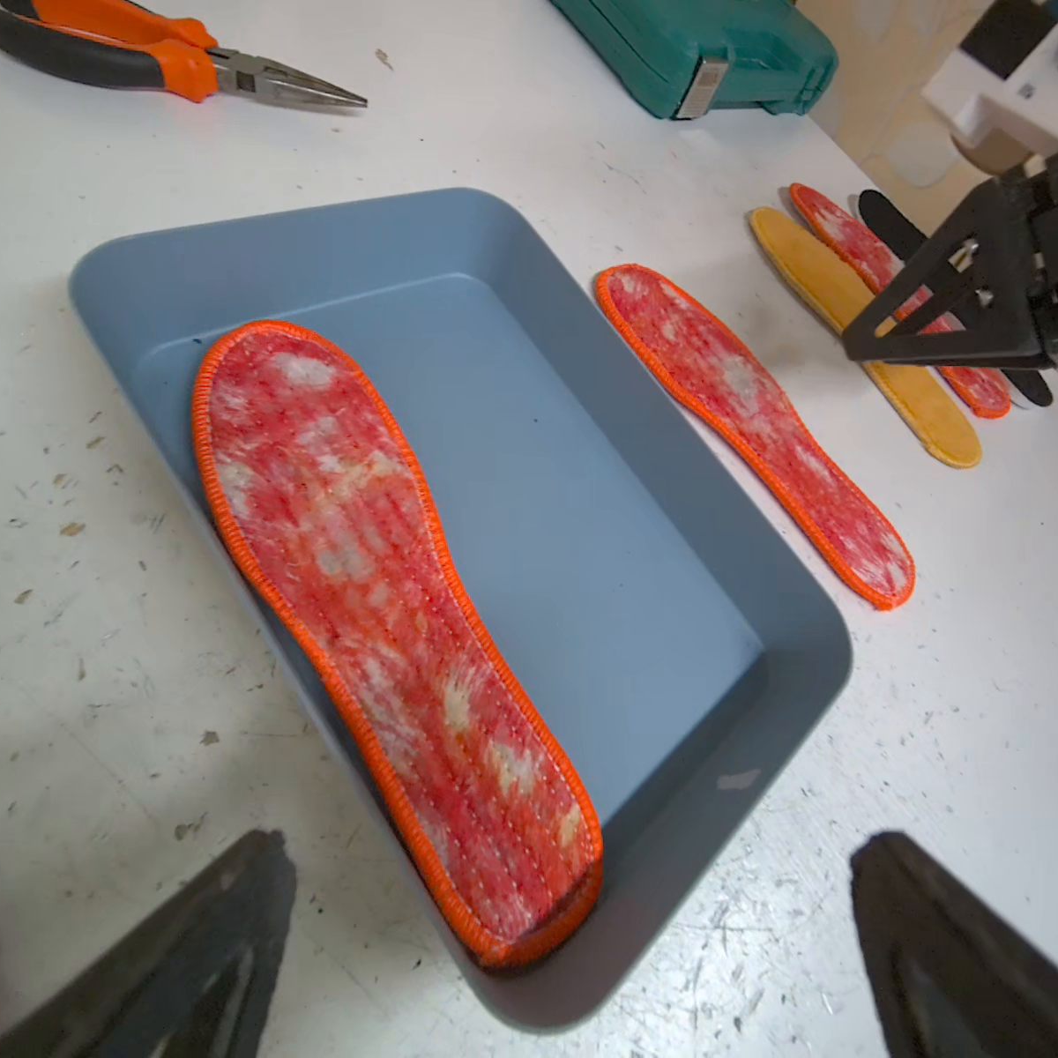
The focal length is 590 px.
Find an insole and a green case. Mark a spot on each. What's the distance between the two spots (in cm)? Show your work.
Insole: at (317, 494), depth ≈ 21.6 cm
Green case: at (747, 49), depth ≈ 49.2 cm
Gap across the image ≈ 43.3 cm
Depth gap = 49.2 - 21.6 = 27.6 cm
Straight-line distance = √(gap across the image² + depth gap²) = √(43.3² + 27.6²) = 51.3 cm
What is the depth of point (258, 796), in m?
0.178
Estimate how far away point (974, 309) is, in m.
0.277
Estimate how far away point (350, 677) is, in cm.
19.1
